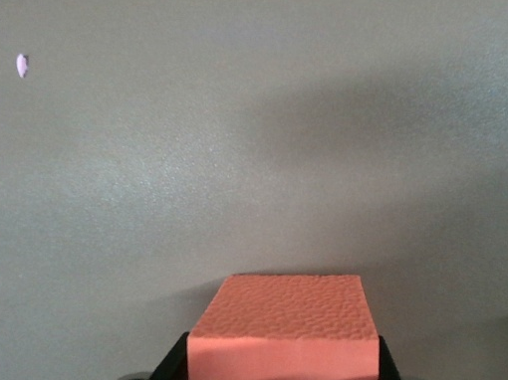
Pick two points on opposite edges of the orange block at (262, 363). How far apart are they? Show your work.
Real size ≈ 5.9 cm
Edge pixels: (188, 363), (378, 363)
Apparent size = 378 − 188 = 190 px
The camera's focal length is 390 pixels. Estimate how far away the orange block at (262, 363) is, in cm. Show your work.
Depth = focal length × real size ÷ apparent size = 390 × 5.9 ÷ 190 = 12.1 cm
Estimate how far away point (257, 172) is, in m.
0.167
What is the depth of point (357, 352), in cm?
11.9
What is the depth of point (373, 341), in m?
0.120
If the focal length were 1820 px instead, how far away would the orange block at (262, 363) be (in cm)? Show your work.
Depth = focal length × real size ÷ apparent size = 1820 × 5.9 ÷ 190 = 56.5 cm
